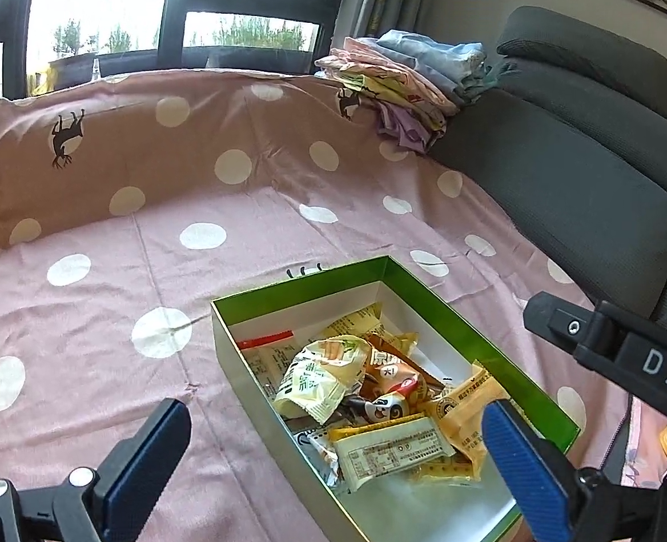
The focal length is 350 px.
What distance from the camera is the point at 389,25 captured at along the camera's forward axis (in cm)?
109.5

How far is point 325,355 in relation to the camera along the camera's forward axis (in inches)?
10.52

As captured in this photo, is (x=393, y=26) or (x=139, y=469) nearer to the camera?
(x=139, y=469)

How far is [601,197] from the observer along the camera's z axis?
0.59m

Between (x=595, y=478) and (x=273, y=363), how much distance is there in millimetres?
286

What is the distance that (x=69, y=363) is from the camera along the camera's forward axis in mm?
269

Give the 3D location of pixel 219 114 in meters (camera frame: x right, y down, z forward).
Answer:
(-0.214, -0.298, 0.590)

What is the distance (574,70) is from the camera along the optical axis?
686mm

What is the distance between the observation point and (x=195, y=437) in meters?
0.25

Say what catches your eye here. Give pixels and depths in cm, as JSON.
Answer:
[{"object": "grey sofa", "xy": [595, 169], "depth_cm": 61.5}, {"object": "shallow green box", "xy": [453, 322], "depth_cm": 32.2}]

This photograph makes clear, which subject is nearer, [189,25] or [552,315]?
[552,315]

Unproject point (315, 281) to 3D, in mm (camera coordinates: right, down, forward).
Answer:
(-17, 10, 338)

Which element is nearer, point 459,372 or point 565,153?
point 459,372

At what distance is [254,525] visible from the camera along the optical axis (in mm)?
194

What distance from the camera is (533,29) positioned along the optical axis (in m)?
0.73

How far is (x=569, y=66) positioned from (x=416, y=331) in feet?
3.03

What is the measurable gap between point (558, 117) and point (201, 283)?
2.933ft

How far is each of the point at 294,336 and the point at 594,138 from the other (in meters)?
0.85
